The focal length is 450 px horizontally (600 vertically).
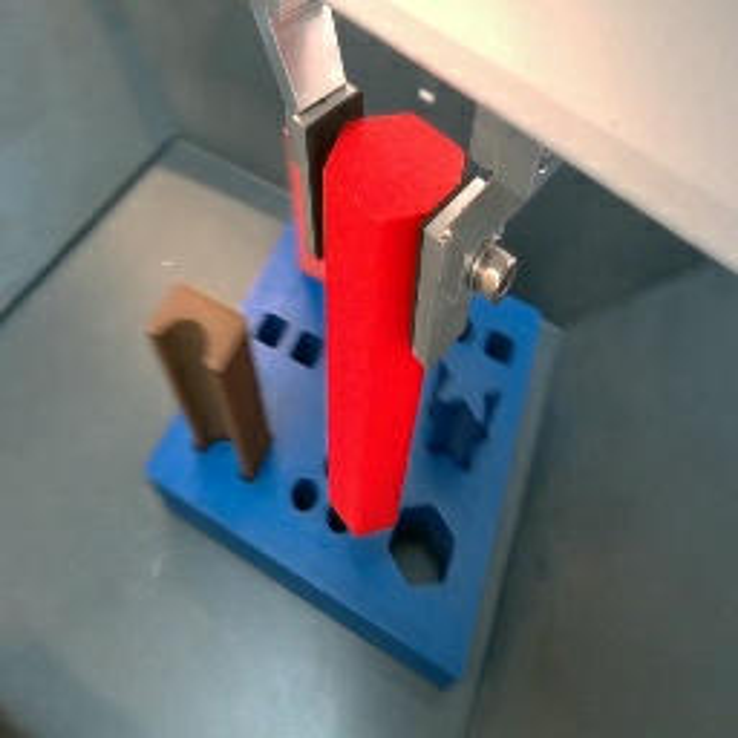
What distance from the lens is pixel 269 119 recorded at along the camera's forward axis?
0.473 m

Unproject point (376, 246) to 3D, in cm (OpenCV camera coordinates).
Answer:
(0.4, -2.4, 11.7)

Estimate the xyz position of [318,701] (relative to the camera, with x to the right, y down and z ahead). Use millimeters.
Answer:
(-28, 165, 294)

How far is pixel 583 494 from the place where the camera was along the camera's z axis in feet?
1.041

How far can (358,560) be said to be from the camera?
0.934ft

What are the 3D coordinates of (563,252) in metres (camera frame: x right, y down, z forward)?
(0.180, -0.078, 0.399)

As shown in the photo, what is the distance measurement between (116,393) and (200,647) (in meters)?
0.183

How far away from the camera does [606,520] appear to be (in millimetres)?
294

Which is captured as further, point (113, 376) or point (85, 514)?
point (113, 376)

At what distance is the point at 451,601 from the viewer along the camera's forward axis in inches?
10.87

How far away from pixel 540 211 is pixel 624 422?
15.3cm

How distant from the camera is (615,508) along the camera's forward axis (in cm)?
29.4

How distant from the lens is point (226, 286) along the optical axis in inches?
17.45

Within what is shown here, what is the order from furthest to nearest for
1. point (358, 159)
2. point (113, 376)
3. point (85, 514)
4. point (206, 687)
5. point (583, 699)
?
point (113, 376)
point (85, 514)
point (206, 687)
point (583, 699)
point (358, 159)

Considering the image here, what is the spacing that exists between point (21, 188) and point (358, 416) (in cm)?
44.8

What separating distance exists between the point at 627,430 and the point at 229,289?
1.162 ft

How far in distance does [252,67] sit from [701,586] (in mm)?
482

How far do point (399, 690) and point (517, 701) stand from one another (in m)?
0.075

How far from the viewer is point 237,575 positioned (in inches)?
12.88

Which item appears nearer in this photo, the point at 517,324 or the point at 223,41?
the point at 517,324

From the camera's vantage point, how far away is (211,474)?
12.08 inches

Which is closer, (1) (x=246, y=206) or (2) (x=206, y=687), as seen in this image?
(2) (x=206, y=687)

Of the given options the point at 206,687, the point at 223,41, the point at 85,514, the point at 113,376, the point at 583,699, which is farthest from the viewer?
the point at 223,41
